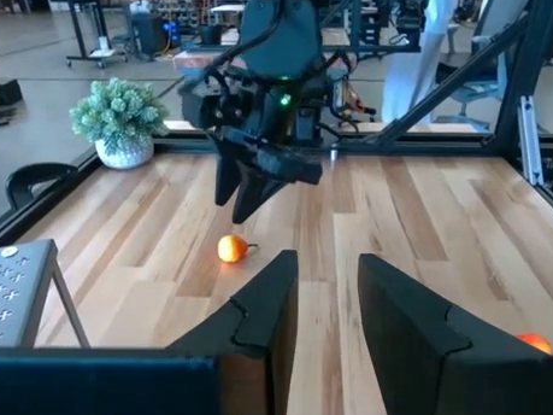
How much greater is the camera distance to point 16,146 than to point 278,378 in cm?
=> 320.0 cm
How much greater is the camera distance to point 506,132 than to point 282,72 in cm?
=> 34.8 cm
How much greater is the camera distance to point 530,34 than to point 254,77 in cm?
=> 23.0 cm
